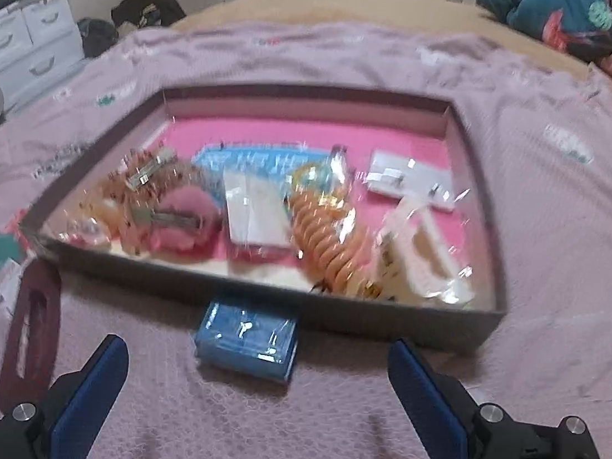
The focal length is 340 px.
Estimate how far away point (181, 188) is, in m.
0.210
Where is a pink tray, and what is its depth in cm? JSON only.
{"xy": [472, 173], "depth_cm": 19.6}
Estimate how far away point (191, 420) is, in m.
0.140
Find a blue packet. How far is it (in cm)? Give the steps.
Pixel: (246, 337)
Edges: (238, 373), (255, 308)
Size in pixels = √((255 - 238)² + (373 - 308)²) = 67 px
Actual size ≈ 3.0 cm
Distance = focal length · actual size / size in pixels = 340 · 3.0 / 67 = 15.2 cm
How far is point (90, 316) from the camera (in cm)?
18.7
